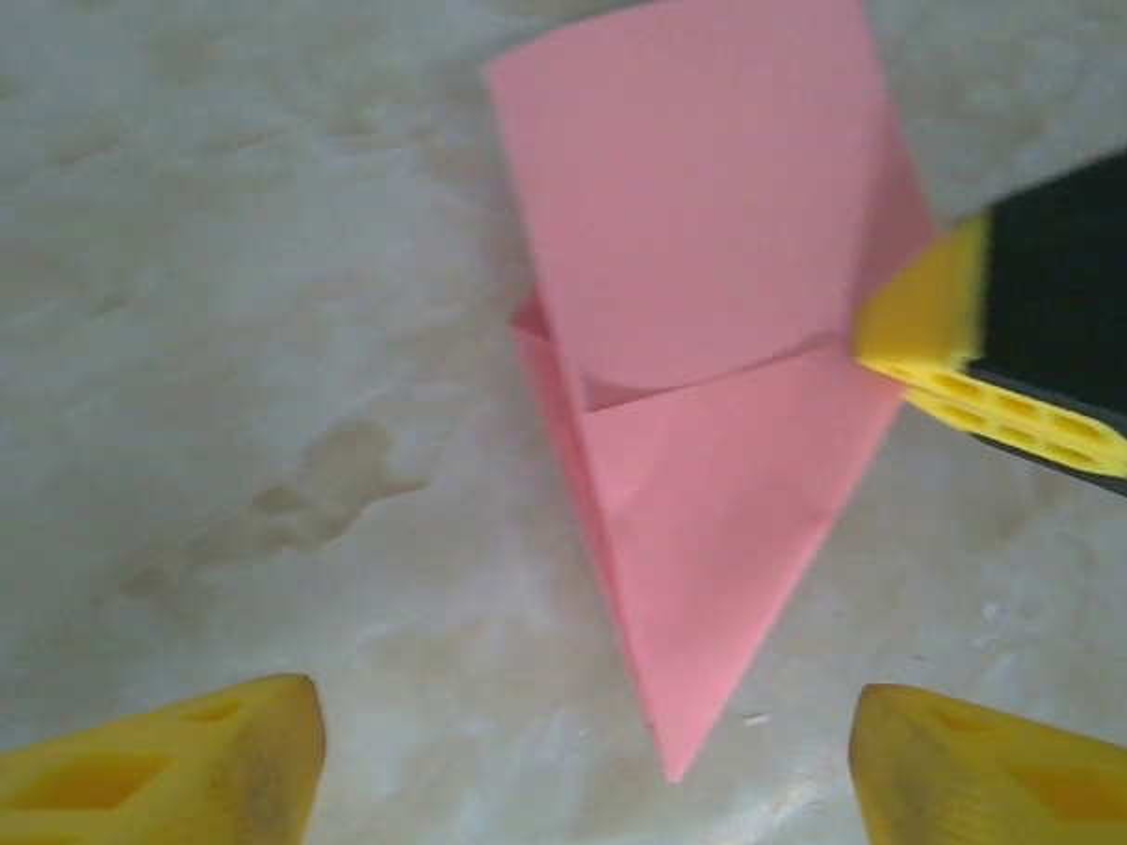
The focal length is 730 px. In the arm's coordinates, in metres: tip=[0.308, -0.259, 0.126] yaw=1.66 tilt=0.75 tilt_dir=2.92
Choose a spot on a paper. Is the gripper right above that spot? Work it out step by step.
Paper: at (715, 177)
Going straight down, the gripper lands at: (476, 675)
Error right in the image ≈ 0.051 m
Error up in the image ≈ 0.128 m
Image right, in the arm's axes = (cos(yaw), sin(yaw)) = (cos(1.66), sin(1.66)) = (-0.089, 0.996)
Image up, in the arm's axes = (-sin(yaw), cos(yaw)) = (-0.996, -0.089)
Move = error right × image right + error up × image up = 0.051 × (-0.089, 0.996) + 0.128 × (-0.996, -0.089) = (-0.132, 0.039) m
Goal = tip + move = (0.308, -0.259) + (-0.132, 0.039) = (0.176, -0.220) m
Length of the move = √((-0.132)² + 0.039²) = 0.138 m
Lined up (within 0.02 m)? 0.138 ≥ 0.02, so no
